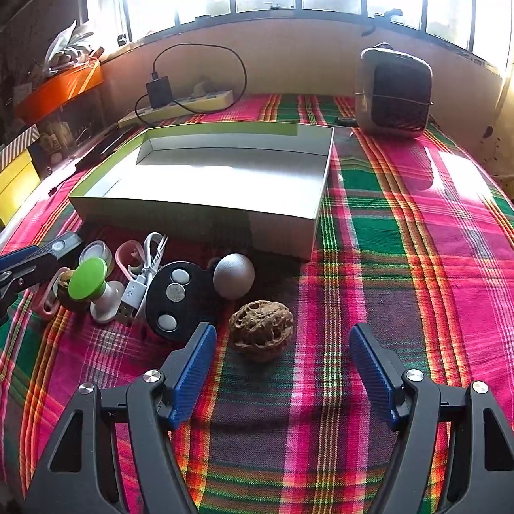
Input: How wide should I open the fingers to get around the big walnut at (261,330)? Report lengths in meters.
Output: I'd put it at 0.030 meters.
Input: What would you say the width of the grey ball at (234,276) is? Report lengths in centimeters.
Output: It measures about 2.4 centimeters.
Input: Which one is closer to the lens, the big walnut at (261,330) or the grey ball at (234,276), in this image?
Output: The closer one is the big walnut.
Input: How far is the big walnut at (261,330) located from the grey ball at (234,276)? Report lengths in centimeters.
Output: Around 3.7 centimeters.
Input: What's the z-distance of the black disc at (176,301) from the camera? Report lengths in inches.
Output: It's 4.7 inches away.
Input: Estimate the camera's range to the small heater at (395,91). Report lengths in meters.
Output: 0.233 meters.
